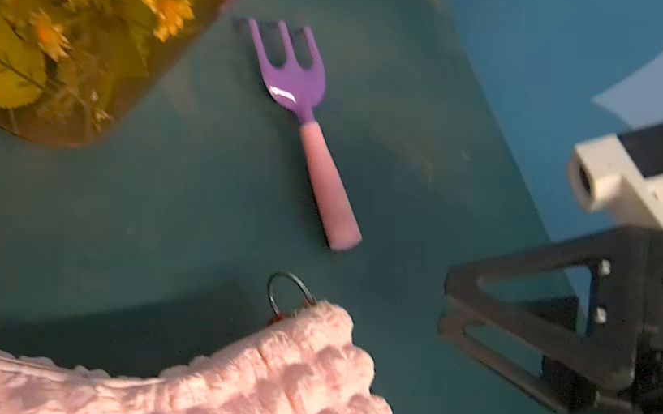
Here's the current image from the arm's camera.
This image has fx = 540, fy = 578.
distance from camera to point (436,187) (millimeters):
602
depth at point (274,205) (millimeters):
434
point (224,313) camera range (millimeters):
366
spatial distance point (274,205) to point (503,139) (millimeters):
390
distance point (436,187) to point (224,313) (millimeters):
301
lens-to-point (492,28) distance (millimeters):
799
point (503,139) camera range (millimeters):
738
